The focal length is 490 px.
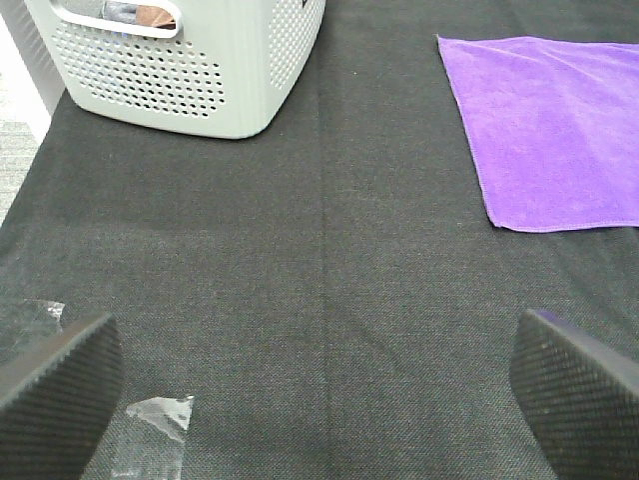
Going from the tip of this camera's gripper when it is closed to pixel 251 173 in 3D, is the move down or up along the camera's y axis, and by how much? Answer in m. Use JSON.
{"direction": "up", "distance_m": 0.075}

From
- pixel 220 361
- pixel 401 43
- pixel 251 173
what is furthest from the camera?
pixel 401 43

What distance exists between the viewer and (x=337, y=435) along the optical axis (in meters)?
0.324

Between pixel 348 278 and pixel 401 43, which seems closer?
pixel 348 278

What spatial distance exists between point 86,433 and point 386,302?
1.004 feet

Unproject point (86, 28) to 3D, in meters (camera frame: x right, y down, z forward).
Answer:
(-0.204, -0.167, 0.439)

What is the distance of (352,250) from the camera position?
0.424 m

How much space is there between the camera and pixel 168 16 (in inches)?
17.61

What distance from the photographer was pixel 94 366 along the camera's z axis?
10.6 cm

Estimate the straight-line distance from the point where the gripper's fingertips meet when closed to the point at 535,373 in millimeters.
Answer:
50

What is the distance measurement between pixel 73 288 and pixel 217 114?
206 millimetres

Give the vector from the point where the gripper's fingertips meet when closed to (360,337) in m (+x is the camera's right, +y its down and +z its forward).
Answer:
(0.033, 0.058, 0.250)

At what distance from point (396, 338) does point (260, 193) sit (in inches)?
7.32

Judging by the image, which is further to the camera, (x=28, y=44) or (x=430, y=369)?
(x=28, y=44)

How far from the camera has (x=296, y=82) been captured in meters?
0.578

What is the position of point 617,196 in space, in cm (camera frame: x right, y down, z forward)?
(28.6, -2.1, 47.5)

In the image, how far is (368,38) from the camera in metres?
0.642

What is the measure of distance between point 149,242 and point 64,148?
16.0 cm

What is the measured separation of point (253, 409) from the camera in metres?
0.334

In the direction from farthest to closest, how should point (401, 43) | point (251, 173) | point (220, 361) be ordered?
1. point (401, 43)
2. point (251, 173)
3. point (220, 361)

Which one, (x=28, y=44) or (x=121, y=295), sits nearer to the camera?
(x=121, y=295)

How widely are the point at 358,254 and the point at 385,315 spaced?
61mm

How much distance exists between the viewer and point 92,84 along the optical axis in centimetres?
49.3

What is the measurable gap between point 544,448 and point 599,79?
1.918ft

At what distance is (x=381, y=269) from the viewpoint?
41.2 cm

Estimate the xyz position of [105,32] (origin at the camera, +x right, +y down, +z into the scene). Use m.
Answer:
(-0.187, -0.163, 0.439)

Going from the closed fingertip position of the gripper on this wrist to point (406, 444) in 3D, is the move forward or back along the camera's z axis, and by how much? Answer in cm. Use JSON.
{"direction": "forward", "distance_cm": 20.2}
